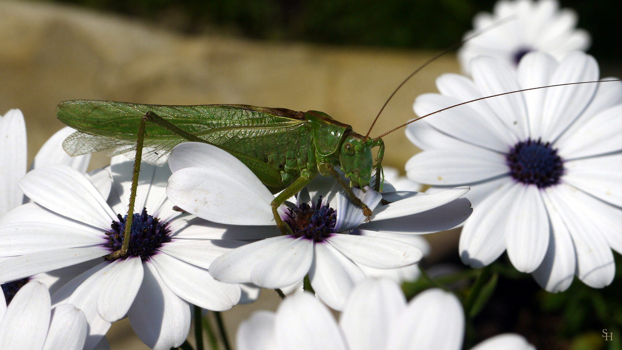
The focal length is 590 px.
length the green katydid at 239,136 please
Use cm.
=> Roughly 9.9 cm
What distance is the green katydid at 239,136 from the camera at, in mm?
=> Roughly 115 mm
